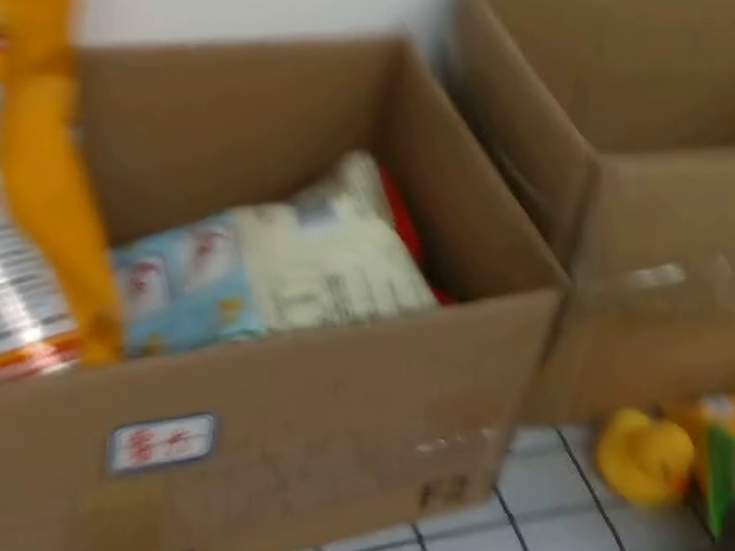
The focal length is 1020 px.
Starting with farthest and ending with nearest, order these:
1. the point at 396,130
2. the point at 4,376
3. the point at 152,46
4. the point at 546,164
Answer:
the point at 396,130, the point at 152,46, the point at 546,164, the point at 4,376

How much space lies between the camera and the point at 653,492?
19.86 inches

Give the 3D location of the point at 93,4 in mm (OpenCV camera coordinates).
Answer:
(-129, -128, 493)

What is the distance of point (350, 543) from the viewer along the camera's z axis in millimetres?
475

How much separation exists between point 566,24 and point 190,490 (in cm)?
33.1

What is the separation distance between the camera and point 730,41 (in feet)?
2.005

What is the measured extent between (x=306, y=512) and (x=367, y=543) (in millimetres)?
52

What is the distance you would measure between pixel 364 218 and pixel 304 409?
0.416 ft

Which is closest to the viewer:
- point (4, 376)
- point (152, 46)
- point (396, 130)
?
point (4, 376)

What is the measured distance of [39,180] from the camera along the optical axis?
1.333 ft

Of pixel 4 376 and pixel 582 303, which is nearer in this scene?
pixel 4 376

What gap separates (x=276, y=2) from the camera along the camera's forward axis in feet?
1.715

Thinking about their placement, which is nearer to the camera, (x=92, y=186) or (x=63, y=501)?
(x=63, y=501)

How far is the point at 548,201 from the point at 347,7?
0.543ft

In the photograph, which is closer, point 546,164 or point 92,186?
point 546,164

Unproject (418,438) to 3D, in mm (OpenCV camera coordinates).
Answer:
(21, 69, 430)

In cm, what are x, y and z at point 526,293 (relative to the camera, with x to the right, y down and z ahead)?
(6.3, 0.7, 40.0)

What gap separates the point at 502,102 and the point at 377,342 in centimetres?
17.0

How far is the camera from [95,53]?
1.591 ft

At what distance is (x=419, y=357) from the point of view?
0.392 metres

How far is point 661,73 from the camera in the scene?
608 millimetres

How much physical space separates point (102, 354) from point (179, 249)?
107 mm

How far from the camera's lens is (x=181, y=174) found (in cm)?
54.3
